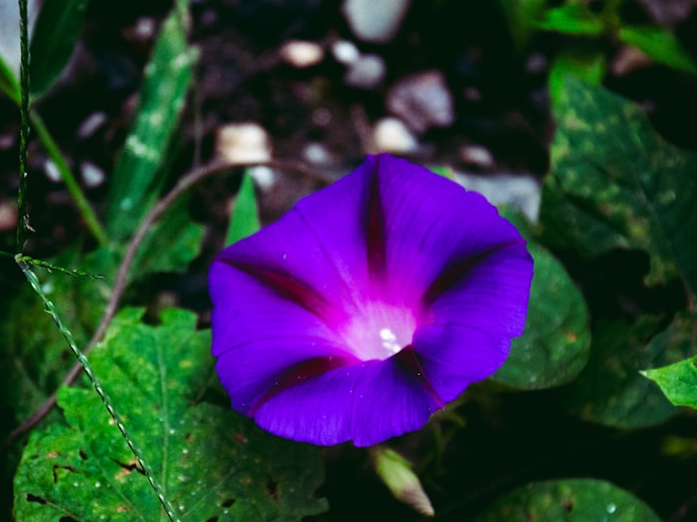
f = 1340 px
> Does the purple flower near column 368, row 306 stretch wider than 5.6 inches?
no
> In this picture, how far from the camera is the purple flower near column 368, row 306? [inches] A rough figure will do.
10
